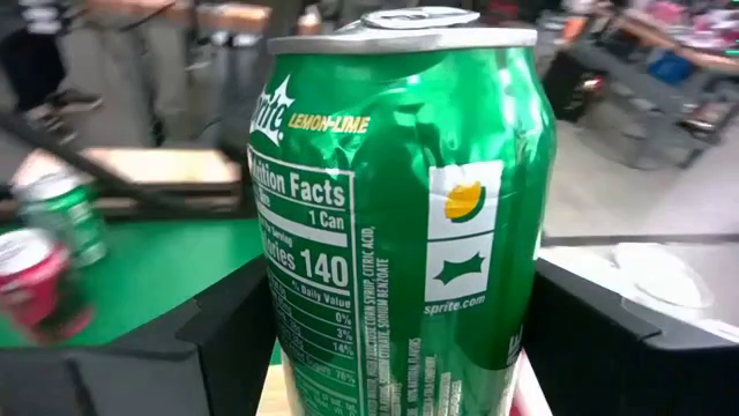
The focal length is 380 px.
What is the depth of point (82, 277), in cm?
46.9
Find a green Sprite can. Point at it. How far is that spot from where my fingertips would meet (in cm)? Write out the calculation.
Where the fingertips would meet: at (403, 268), depth ≈ 10.9 cm
Green Sprite can: at (403, 208), depth ≈ 5.9 cm
Ahead = object depth - fingertip depth = 5.9 - 10.9 = -5.0 cm
Right of the fingertips ≈ -0.5 cm
Down from the fingertips ≈ -1.8 cm
Straight-line distance = sqrt(ahead^2 + right^2 + down^2) = sqrt((-5.0)^2 + (-0.5)^2 + (-1.8)^2) = 5.3 cm
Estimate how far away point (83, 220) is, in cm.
43.6
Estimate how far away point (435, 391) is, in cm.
7.5
